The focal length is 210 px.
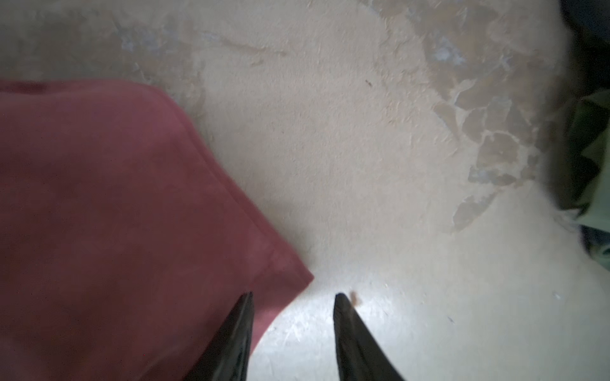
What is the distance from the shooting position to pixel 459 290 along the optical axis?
0.13 meters

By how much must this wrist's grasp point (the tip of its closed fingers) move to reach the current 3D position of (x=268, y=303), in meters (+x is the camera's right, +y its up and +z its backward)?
(-0.012, -0.007, -0.018)

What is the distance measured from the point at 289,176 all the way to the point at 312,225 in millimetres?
28

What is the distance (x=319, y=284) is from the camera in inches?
4.66

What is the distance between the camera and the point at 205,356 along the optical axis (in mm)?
62

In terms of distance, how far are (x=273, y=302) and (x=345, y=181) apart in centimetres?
7.2

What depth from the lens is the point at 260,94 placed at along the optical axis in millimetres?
112

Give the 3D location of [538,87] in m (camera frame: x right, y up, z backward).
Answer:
(0.154, 0.057, -0.134)

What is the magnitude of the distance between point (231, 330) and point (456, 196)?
5.42 inches

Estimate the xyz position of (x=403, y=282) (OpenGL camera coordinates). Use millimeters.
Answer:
(64, -54, -125)

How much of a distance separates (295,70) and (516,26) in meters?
0.14

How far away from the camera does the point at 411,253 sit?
125 mm

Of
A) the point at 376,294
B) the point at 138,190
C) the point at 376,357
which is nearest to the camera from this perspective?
the point at 376,357

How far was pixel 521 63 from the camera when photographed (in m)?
0.13

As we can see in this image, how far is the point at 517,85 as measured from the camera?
0.434 feet

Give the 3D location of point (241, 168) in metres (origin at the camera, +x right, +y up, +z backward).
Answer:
(-0.027, 0.008, -0.111)

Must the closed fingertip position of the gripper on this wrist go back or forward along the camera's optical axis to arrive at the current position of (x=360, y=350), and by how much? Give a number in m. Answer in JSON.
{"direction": "back", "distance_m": 0.031}

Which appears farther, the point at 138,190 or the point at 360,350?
the point at 138,190

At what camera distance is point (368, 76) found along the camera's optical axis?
119 mm

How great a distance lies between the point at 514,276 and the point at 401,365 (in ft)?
0.29

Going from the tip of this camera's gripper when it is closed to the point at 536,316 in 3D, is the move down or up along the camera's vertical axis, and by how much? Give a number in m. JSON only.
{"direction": "down", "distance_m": 0.029}

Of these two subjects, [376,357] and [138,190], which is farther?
[138,190]

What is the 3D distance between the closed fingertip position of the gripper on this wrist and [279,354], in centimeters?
4.3

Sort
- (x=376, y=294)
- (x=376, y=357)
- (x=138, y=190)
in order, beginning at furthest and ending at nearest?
(x=376, y=294) > (x=138, y=190) > (x=376, y=357)

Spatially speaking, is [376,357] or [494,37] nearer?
[376,357]

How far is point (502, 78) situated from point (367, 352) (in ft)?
0.54

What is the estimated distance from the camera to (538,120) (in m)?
0.14
